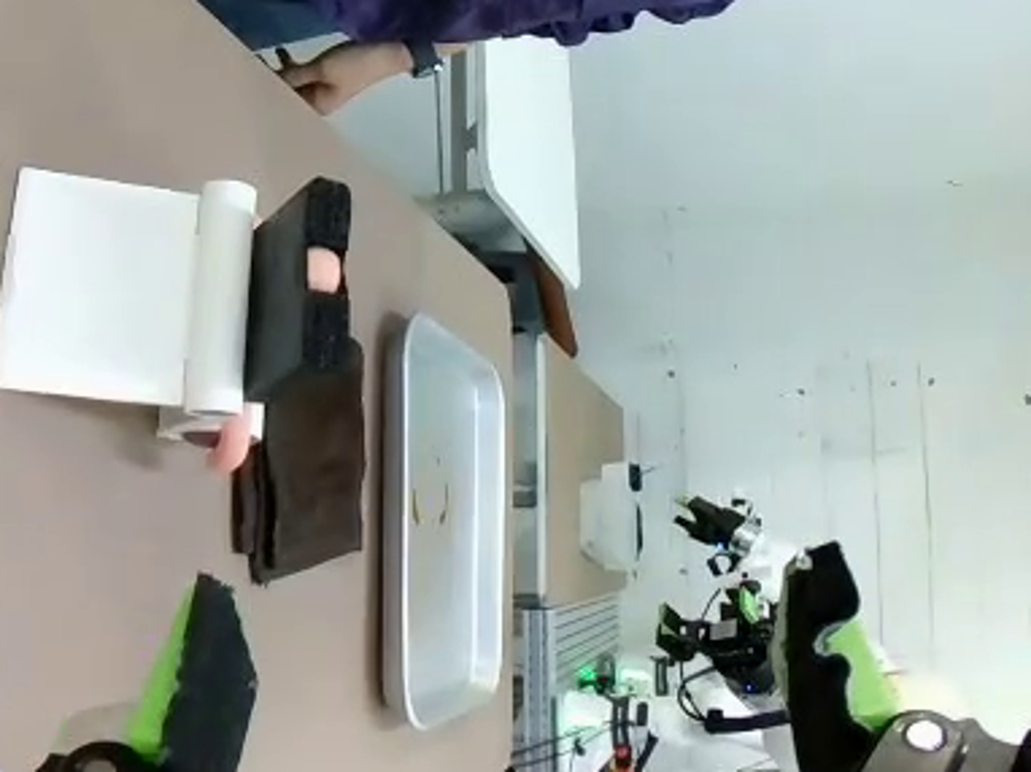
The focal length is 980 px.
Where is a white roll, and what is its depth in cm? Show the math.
Position in the image: (228, 201)
Endpoints: (211, 410), (227, 181)
Size in the image = √((227 - 211)² + (410 - 181)²) = 230 px
True size ≈ 10.5 cm
Distance from the camera = focal length · true size / size in the image = 980 · 10.5 / 230 = 44.7 cm
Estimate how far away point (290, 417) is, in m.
0.632
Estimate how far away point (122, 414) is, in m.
0.483
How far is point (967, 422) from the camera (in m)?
3.404
